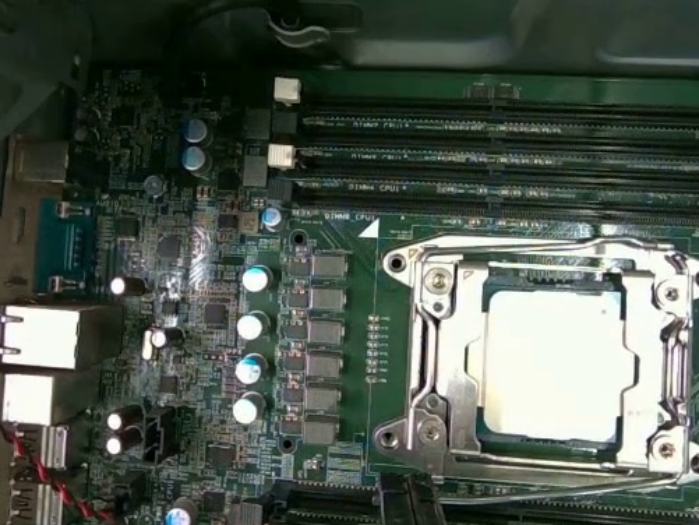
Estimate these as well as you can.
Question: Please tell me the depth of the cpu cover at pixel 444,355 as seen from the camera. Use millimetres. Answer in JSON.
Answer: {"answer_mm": 172}

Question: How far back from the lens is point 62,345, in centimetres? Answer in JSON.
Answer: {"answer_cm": 15.6}

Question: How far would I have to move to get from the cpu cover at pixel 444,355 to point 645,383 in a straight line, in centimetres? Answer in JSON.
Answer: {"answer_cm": 5.9}

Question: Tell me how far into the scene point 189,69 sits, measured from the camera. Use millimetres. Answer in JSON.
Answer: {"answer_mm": 184}

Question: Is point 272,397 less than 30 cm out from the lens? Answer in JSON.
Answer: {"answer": true}

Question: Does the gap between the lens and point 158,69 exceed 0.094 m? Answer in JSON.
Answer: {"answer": true}

